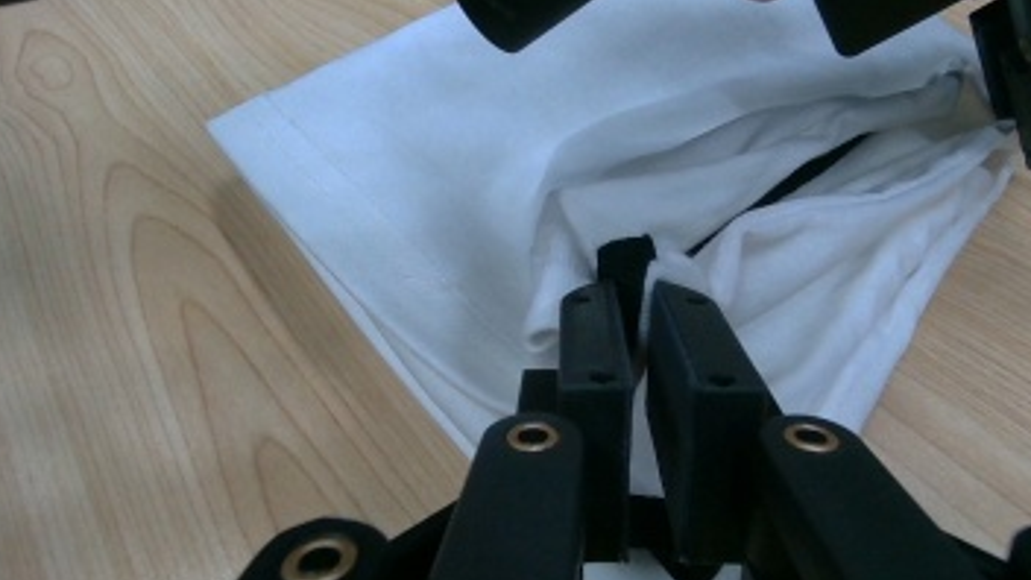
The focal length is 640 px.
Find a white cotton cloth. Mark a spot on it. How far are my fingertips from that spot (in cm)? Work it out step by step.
Where the fingertips would meet: at (622, 341), depth ~ 11.2 cm
White cotton cloth: at (452, 162), depth ~ 18.7 cm
Ahead = object depth - fingertip depth = 18.7 - 11.2 = 7.5 cm
Right of the fingertips ~ -4.4 cm
Down from the fingertips ~ -4.7 cm
Distance = sqrt(ahead**2 + right**2 + down**2) = sqrt(7.5**2 + (-4.4)**2 + (-4.7)**2) = 9.9 cm
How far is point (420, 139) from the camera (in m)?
0.190
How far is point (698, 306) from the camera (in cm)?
10.0
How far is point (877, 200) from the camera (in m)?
0.170
